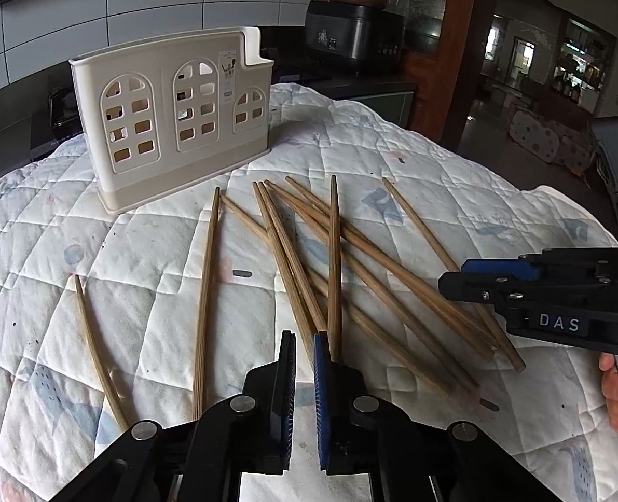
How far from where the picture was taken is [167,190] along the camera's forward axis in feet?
0.92

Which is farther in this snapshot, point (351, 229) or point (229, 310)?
point (351, 229)

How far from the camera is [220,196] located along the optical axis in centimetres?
27.9

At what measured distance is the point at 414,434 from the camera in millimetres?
61

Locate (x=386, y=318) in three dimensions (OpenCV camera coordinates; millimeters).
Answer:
(50, 44, 200)

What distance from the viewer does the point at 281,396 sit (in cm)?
7.9

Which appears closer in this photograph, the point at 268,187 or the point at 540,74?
the point at 268,187

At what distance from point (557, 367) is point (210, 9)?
48.76 inches

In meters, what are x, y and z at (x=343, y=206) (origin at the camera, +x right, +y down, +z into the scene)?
(0.032, -0.040, 0.289)

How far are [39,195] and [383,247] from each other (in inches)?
14.80

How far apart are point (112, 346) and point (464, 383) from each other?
0.21 meters

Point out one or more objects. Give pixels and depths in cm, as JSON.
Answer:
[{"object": "cream plastic utensil holder", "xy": [172, 116], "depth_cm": 24.1}, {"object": "curved pale chopstick", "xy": [90, 339], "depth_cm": 15.5}, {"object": "white quilted cloth", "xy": [42, 288], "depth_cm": 18.2}]

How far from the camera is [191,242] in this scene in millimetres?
235

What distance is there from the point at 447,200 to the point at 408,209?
62 millimetres

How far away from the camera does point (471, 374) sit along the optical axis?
17.2cm

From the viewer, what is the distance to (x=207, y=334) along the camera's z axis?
0.18 metres

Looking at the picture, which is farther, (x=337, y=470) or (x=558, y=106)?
(x=558, y=106)

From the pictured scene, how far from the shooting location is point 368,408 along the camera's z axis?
0.237 feet
